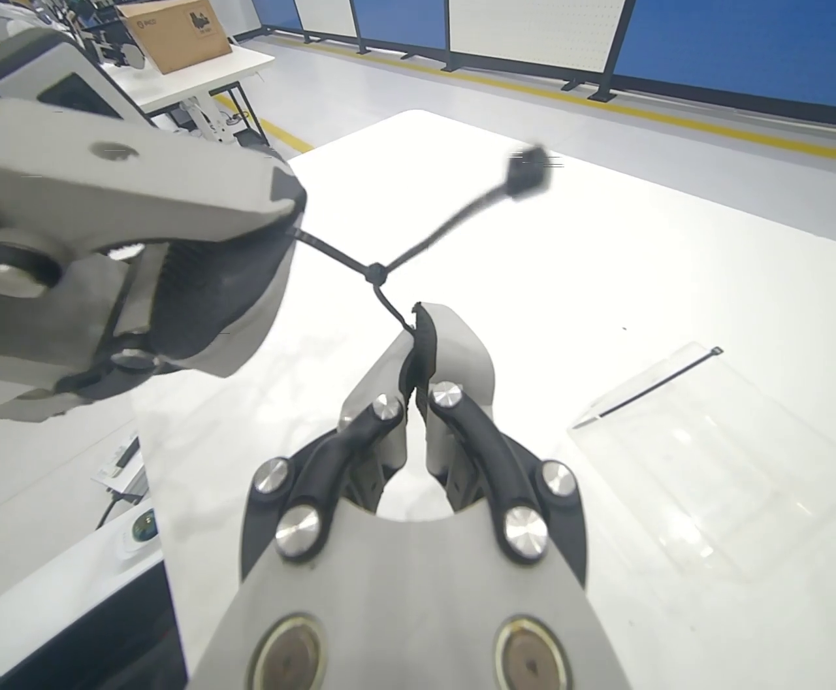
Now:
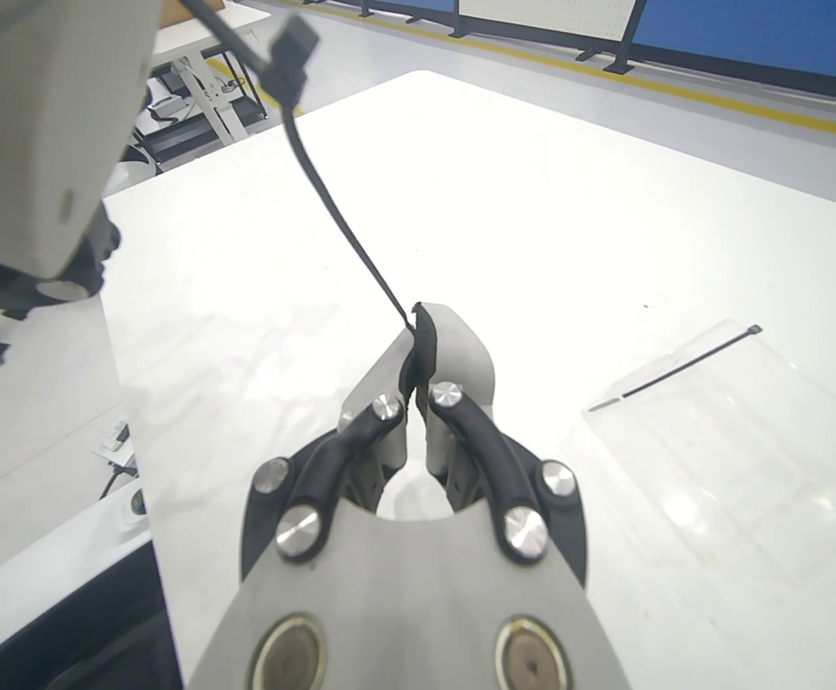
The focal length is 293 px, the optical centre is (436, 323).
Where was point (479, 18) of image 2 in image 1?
[469, 54]
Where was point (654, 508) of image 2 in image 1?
[636, 519]
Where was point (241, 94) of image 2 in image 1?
[245, 126]
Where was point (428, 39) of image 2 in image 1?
[422, 73]
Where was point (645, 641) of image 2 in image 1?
[630, 647]
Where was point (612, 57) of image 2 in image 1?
[596, 87]
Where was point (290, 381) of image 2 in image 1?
[297, 405]
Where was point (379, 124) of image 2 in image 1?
[377, 161]
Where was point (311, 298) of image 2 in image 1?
[315, 326]
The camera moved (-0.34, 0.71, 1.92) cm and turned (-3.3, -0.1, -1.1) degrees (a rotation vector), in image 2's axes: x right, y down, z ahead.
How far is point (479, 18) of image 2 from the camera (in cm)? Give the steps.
Match in image 1: (469, 54)
Lens distortion: small
Corrected for the turn = (469, 54) rotated by (3.3, 0.1, 1.1) degrees = (477, 22)
Parallax in y = 22 - 18 = 4 px, too small to triangulate
Depth by eye ≈ 211.2 cm
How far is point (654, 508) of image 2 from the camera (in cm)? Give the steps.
Match in image 1: (636, 519)
Lens distortion: small
Corrected for the turn = (636, 519) rotated by (3.3, 0.1, 1.1) degrees = (626, 499)
Parallax in x = 626 - 654 = -28 px
Pixels from centre = 626 - 436 = 190 px
Depth = (focal length × move right - pixels from centre × move ahead) / parallax = (293 × (-0.34) - 190 × 1.92) / (-28) = (-99.62 - 364.8) / (-28) = -464.42 / (-28) = 16.6 cm
